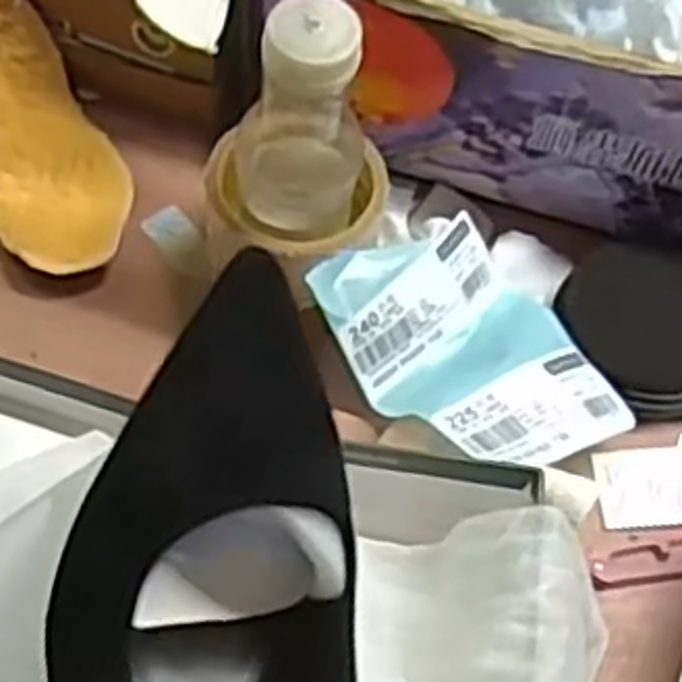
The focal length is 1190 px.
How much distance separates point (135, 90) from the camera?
693 mm

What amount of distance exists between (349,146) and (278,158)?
38mm

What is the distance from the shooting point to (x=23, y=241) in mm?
636

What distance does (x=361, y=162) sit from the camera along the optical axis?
22.46 inches

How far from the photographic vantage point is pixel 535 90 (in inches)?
23.51

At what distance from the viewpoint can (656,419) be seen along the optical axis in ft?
2.05

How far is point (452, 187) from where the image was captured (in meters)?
0.68

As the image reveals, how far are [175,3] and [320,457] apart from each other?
0.33 metres

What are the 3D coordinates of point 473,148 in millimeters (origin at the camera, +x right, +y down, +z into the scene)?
(69, -102, 649)

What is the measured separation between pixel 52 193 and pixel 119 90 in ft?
0.27

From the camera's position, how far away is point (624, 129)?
0.60 meters

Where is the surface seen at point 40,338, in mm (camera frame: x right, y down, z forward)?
(-161, -1, 626)

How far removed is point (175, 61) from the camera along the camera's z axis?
0.66m

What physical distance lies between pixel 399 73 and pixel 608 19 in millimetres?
106

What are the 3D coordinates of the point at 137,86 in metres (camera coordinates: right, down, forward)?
(-0.118, -0.147, 0.691)

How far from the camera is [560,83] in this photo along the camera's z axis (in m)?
0.59
